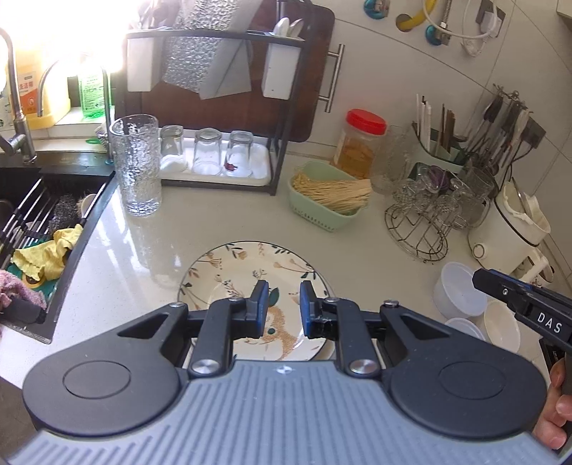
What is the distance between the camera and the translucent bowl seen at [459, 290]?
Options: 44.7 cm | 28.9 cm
44.7 cm
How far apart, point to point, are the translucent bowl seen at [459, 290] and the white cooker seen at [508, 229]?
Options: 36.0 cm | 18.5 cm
18.5 cm
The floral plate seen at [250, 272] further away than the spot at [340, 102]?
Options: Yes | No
No
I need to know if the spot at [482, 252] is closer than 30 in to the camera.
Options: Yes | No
Yes
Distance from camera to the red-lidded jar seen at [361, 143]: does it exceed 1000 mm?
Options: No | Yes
No
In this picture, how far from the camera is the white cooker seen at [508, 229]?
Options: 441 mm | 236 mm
441 mm
